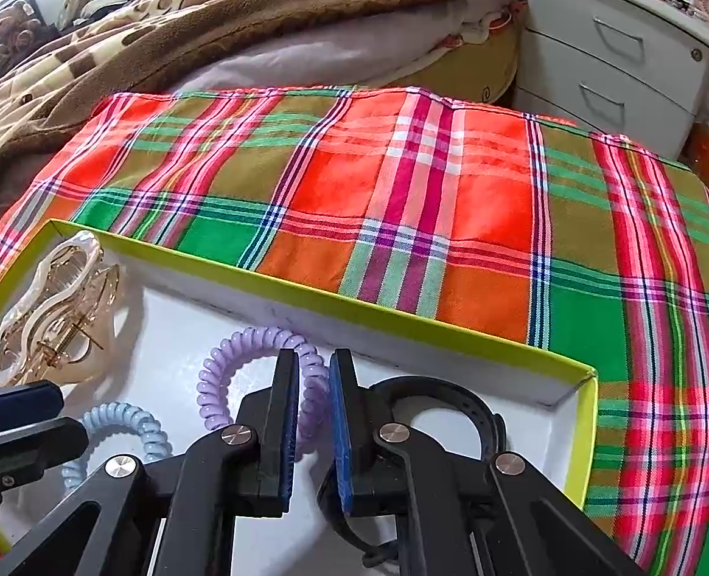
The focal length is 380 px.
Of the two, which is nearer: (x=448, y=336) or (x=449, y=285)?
(x=448, y=336)

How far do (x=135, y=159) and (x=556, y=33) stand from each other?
2.423ft

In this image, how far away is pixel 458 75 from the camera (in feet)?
1.936

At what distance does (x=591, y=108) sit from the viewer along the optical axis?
1.864 ft

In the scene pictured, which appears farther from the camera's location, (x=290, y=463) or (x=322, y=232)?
(x=322, y=232)

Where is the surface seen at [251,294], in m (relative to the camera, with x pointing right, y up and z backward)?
(-0.040, -0.003, -0.140)

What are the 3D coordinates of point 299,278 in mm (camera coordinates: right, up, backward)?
(-25, 4, -169)

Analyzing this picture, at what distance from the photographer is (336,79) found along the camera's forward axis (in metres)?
0.447

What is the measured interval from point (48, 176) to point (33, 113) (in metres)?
0.357

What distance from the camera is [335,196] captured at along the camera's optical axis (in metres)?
0.189

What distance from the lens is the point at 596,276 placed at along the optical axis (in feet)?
0.514

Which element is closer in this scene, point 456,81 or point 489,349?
point 489,349

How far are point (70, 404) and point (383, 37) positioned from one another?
54.6cm

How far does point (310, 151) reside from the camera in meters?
0.205

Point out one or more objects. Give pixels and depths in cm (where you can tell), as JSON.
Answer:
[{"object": "plaid cloth", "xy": [436, 201], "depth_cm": 18.3}, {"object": "purple coil tie", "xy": [253, 353]}, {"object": "watch band", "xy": [444, 396]}]

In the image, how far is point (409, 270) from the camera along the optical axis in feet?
0.545

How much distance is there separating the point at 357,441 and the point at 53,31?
231.3 centimetres

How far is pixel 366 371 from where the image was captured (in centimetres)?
13.8
